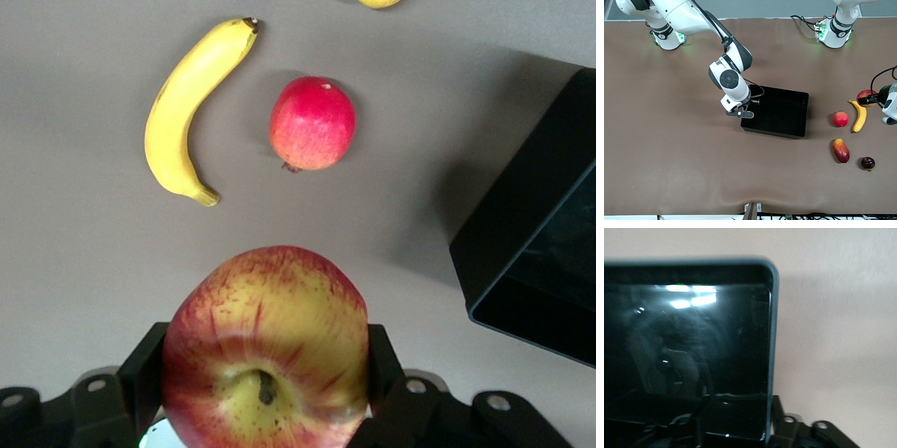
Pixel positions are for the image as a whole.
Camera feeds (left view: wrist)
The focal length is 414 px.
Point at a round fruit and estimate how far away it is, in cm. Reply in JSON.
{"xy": [311, 122], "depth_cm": 33.4}
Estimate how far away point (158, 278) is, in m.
0.506
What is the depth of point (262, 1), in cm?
35.9
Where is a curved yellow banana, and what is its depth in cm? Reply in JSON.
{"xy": [188, 108], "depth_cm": 36.9}
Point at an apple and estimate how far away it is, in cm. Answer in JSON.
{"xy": [267, 347], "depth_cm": 12.2}
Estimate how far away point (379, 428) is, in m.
0.087
